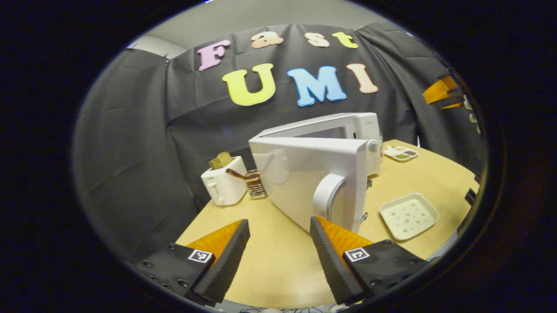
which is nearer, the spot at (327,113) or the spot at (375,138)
the spot at (375,138)
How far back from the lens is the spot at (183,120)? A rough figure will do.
approx. 75 centimetres
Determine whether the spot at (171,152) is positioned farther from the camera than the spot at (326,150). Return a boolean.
true
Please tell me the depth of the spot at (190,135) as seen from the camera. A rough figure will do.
approx. 78 centimetres
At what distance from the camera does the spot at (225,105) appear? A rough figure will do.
approx. 79 centimetres
